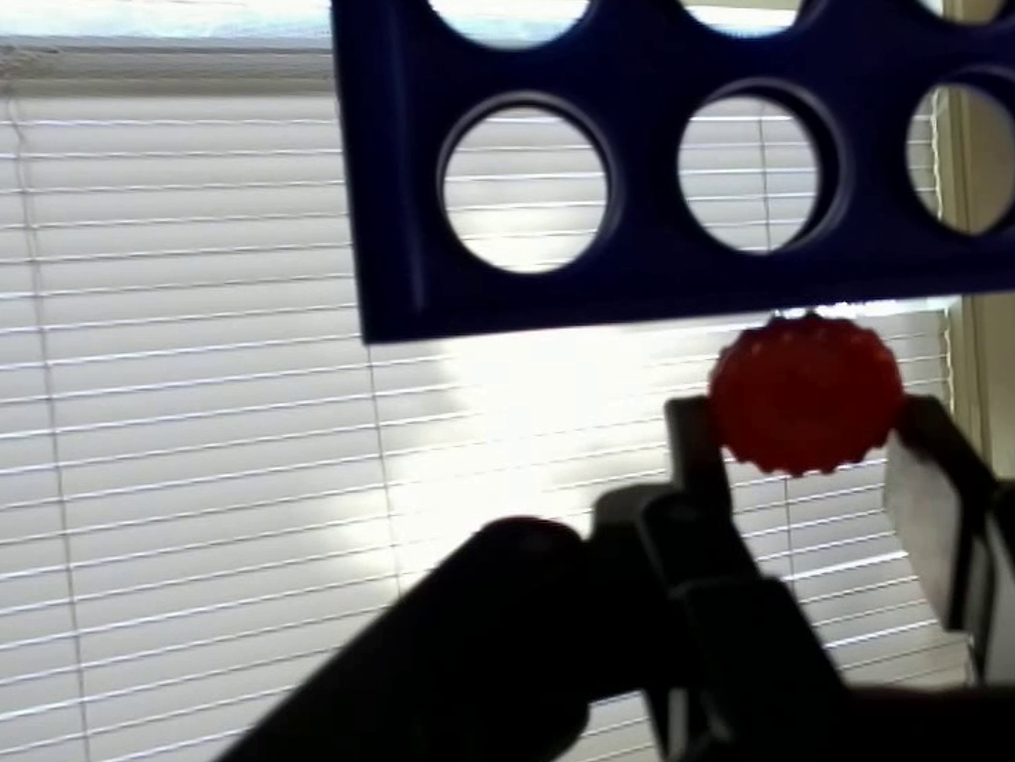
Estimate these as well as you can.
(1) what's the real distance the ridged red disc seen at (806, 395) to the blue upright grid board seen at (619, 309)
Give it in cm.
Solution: 3.1 centimeters
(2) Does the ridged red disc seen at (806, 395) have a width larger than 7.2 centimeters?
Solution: no
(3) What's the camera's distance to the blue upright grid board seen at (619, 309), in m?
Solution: I'd say 0.154 meters.
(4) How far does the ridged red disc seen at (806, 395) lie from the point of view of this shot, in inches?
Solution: Approximately 6.1 inches.
